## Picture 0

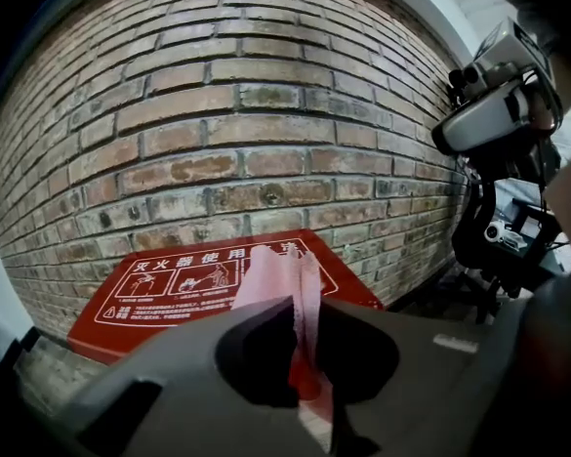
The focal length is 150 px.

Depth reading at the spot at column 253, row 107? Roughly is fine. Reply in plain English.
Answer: About 21 cm from the camera.
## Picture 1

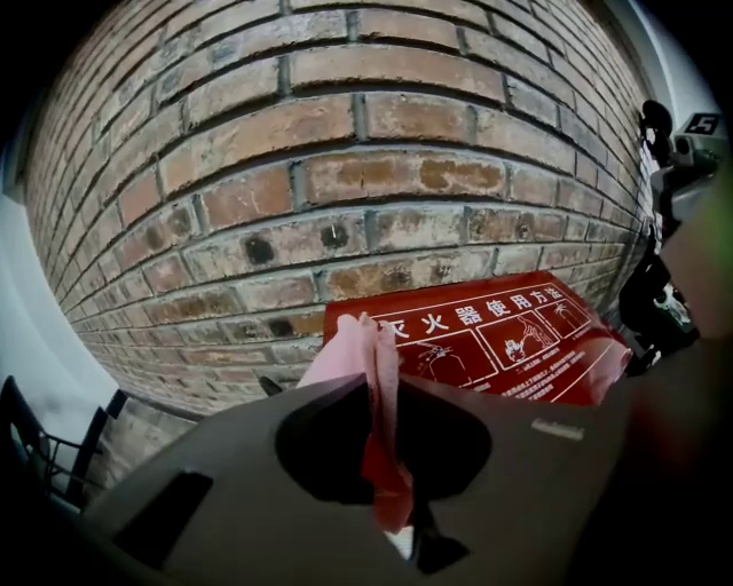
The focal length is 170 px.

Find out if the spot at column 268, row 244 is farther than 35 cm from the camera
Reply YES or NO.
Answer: NO
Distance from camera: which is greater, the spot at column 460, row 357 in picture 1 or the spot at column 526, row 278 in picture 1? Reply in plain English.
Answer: It's the spot at column 526, row 278 in picture 1.
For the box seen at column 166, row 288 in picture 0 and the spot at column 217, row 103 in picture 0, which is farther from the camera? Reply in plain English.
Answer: The spot at column 217, row 103 in picture 0, I'd say.
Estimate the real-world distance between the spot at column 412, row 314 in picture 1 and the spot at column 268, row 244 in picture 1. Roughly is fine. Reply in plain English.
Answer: Approximately 17 cm.
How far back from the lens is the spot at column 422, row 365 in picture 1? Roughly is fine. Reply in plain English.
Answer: Close to 13 cm.
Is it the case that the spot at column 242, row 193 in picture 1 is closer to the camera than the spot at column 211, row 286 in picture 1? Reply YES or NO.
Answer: YES
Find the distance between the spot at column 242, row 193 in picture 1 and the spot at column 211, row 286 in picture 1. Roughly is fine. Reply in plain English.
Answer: Best guess: 13 cm.
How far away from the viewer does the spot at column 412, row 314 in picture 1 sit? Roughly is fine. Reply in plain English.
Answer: About 17 cm from the camera.
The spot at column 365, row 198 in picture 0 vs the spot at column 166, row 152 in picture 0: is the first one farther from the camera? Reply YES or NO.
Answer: YES
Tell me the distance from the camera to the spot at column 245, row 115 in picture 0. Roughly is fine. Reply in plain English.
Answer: That's 22 cm.
